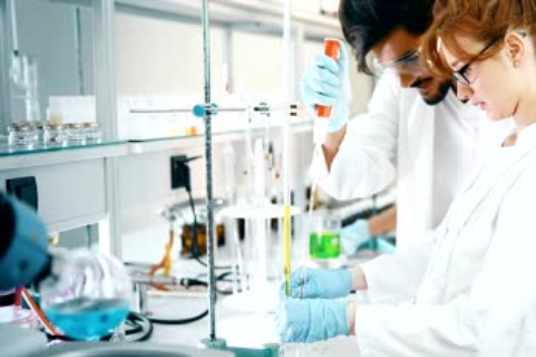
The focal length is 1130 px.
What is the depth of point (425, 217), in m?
2.322
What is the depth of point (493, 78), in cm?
174.5
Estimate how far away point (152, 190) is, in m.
2.326
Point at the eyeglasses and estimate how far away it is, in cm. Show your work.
Position in the image: (465, 67)
Edge pixels: (456, 79), (522, 31)
Apparent size = sqrt((522 - 456)^2 + (79 - 31)^2) = 82 px
Physical size ≈ 12.9 cm
Depth = focal length * physical size / apparent size = 1130 * 12.9 / 82 = 177.8 cm
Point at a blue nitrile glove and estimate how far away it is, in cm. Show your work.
Position in the image: (328, 87)
Edge pixels: (326, 56), (332, 132)
Apparent size = sqrt((332 - 326)^2 + (132 - 56)^2) = 76 px
Physical size ≈ 13.3 cm
Depth = focal length * physical size / apparent size = 1130 * 13.3 / 76 = 197.8 cm
